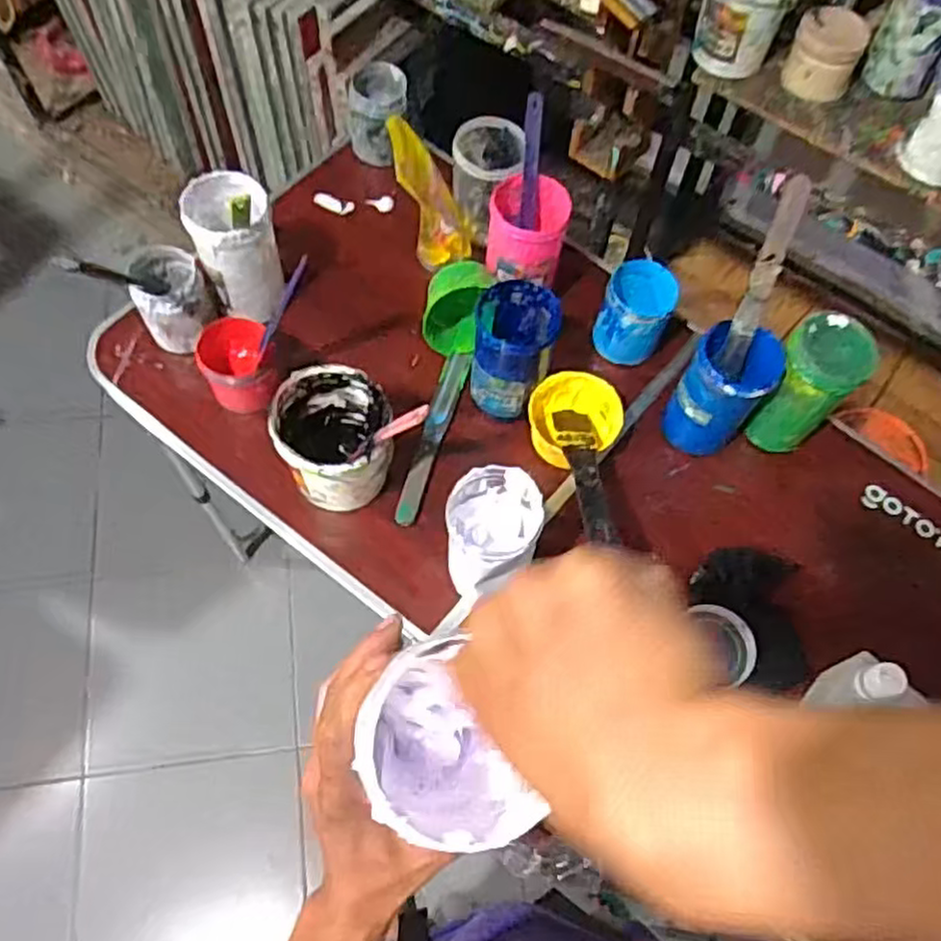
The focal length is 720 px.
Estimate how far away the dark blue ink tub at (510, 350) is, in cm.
86.7
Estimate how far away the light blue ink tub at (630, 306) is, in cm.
92.8
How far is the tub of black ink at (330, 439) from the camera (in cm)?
82.5
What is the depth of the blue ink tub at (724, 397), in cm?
89.0
